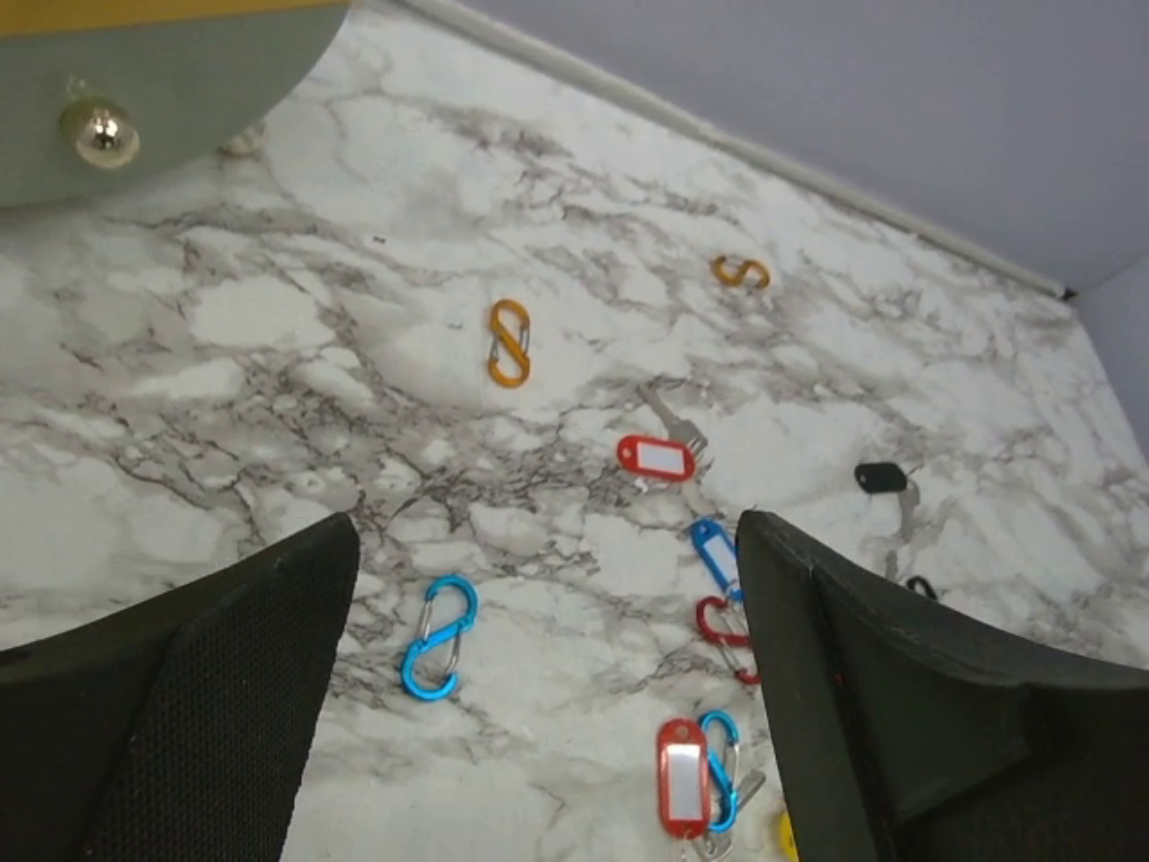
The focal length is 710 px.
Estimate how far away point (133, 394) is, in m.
0.27
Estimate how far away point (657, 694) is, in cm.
32.8
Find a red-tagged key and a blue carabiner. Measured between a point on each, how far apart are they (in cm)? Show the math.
Red-tagged key: at (649, 457), depth ≈ 38.4 cm
Blue carabiner: at (428, 638), depth ≈ 28.5 cm
Offset across the image ≈ 12.2 cm
Depth offset = 38.4 - 28.5 = 9.9 cm
Distance = sqrt(offset across the image^2 + depth offset^2) = sqrt(12.2^2 + 9.9^2) = 15.7 cm
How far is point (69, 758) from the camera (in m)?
0.06
